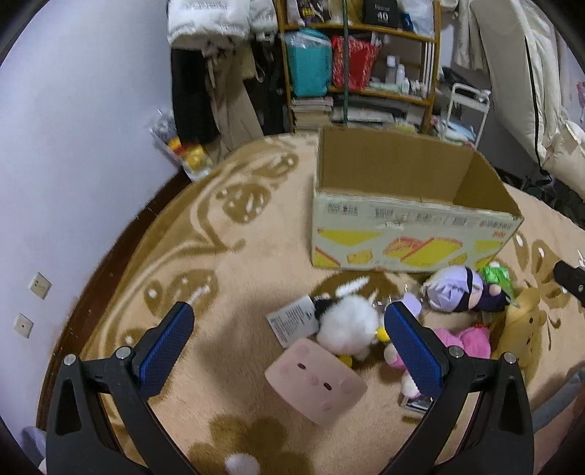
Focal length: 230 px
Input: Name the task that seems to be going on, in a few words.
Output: Putting plush toys into a box
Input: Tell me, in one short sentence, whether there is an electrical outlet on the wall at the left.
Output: Yes, there are outlets on the left wall.
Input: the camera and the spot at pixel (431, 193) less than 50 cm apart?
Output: Yes.
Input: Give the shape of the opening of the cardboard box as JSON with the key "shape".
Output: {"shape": "rectangular"}
